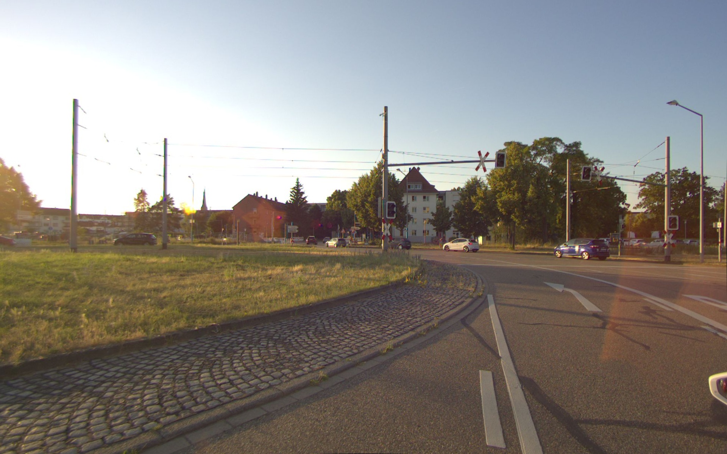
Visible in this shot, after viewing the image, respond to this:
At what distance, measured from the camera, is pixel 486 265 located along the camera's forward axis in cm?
1659

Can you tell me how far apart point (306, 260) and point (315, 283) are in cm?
614

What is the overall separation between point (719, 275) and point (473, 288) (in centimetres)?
1183

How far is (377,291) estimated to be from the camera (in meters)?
8.25

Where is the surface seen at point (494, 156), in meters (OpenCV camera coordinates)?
(8.07, -4.42, 23.46)

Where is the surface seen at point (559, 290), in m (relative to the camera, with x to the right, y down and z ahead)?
(5.01, 1.51, 9.67)

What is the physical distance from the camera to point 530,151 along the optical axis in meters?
44.2

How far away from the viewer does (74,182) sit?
21.4 meters

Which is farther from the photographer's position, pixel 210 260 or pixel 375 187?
pixel 375 187

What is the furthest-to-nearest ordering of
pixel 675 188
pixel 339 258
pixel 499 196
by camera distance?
pixel 675 188 → pixel 499 196 → pixel 339 258

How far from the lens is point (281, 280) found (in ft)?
29.6

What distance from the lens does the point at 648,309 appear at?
7401mm

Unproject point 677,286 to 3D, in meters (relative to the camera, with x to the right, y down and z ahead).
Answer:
(8.97, 1.57, 10.72)

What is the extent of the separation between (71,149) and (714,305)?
28310mm

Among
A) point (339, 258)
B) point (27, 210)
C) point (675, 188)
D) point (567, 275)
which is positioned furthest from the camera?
point (675, 188)

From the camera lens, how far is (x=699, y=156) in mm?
24908

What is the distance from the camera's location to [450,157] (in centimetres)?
2307

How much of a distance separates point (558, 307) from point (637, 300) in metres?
2.47

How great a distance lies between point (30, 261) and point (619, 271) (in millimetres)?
20315

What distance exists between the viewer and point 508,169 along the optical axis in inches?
1562

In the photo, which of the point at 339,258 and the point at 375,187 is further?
the point at 375,187

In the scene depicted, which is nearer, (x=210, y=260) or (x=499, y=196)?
(x=210, y=260)

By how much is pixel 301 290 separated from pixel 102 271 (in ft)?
20.0
